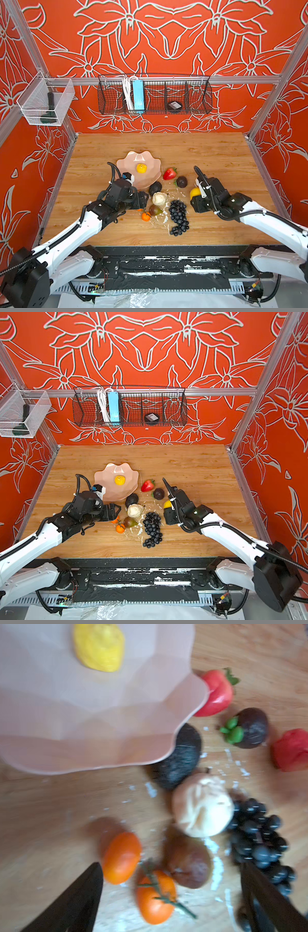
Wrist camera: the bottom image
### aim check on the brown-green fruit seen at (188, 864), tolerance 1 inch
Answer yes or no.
No.

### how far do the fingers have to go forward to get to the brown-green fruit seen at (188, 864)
About 2.1 inches.

